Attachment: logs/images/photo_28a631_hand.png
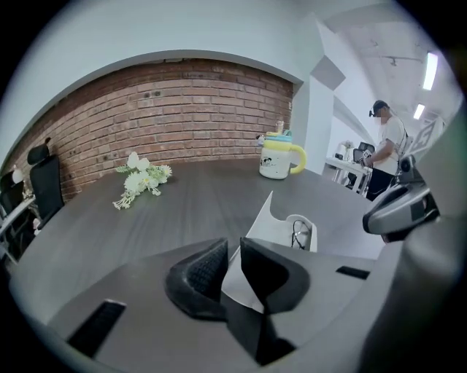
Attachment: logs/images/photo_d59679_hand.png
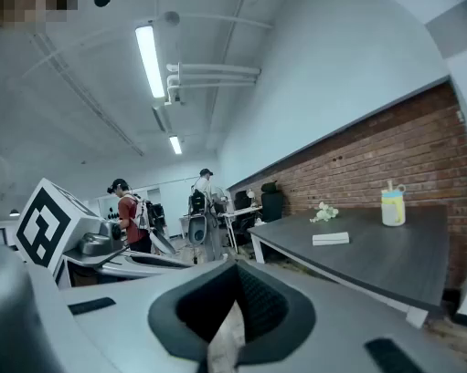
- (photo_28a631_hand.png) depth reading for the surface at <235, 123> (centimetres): 72.5
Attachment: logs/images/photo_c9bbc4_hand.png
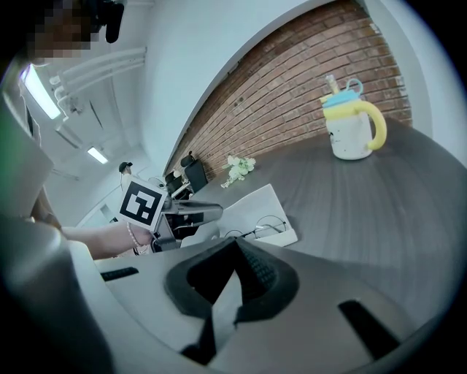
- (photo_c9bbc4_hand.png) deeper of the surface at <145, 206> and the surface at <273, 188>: surface at <273, 188>
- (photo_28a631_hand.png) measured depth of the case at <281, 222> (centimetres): 19.6
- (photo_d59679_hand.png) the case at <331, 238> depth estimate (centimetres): 51.1
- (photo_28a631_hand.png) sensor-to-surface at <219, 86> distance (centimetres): 58.0
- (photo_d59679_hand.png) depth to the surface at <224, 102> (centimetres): 276.4
